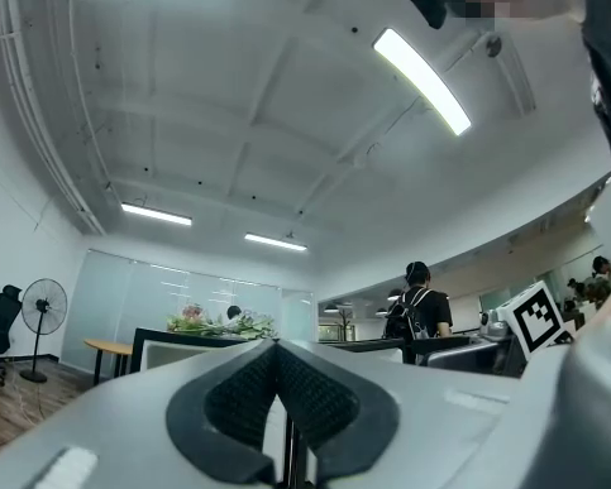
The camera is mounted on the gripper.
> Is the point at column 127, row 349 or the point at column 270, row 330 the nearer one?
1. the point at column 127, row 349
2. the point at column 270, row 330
2
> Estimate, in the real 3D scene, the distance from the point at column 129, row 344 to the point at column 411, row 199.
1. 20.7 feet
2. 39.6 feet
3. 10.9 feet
1
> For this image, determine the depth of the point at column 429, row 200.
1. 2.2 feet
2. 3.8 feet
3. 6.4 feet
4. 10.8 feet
4
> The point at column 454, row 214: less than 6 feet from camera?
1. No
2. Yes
1
